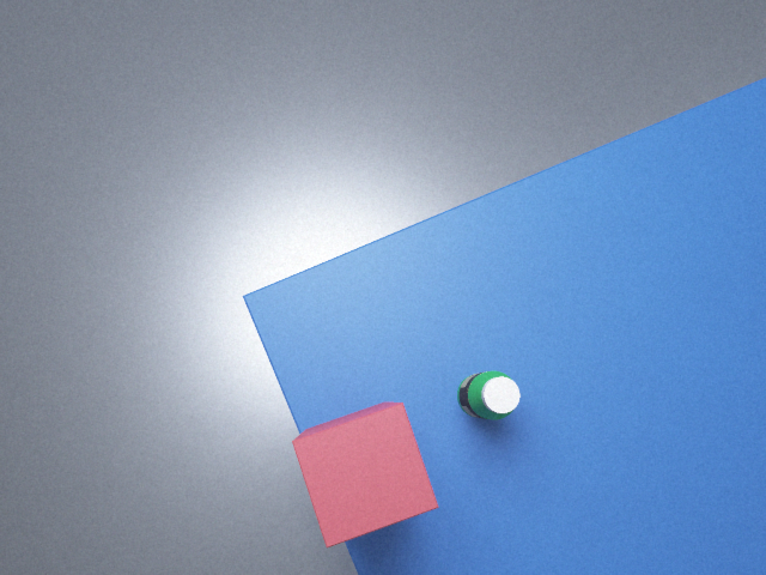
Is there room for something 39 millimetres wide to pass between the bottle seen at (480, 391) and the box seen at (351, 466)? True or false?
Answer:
True.
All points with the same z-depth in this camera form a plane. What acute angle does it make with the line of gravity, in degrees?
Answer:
Roughly 82°.
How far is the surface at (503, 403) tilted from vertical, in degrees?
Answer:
Roughly 90°.
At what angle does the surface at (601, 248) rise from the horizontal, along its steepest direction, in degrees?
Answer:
Roughly 0°.
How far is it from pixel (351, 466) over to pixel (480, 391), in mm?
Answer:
Roughly 184 millimetres.
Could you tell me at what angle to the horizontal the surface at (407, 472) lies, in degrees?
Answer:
Roughly 0°.
